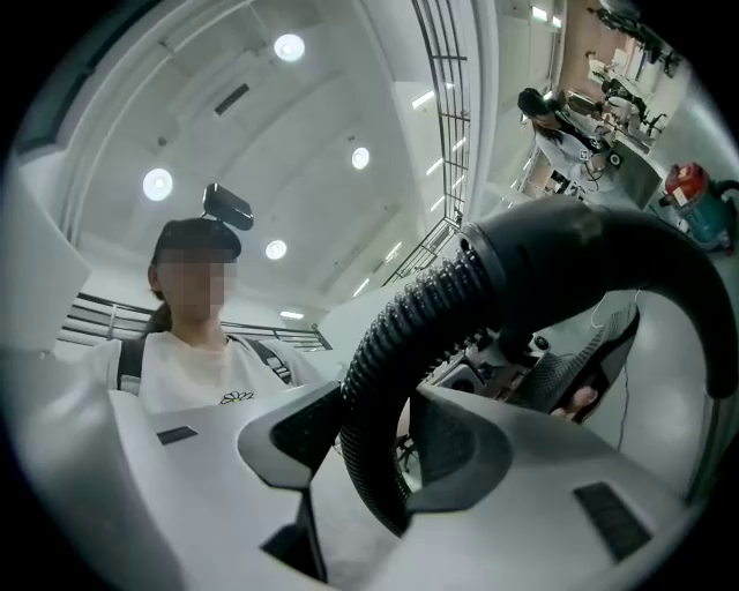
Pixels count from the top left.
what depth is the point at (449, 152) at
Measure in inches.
133.6 inches
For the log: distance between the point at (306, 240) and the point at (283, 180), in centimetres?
186.6 centimetres
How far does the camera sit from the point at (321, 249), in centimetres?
554.4 centimetres
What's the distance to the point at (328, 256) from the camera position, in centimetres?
595.7 centimetres
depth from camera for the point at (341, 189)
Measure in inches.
178.4 inches
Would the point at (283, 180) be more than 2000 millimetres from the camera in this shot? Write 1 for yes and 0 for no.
1
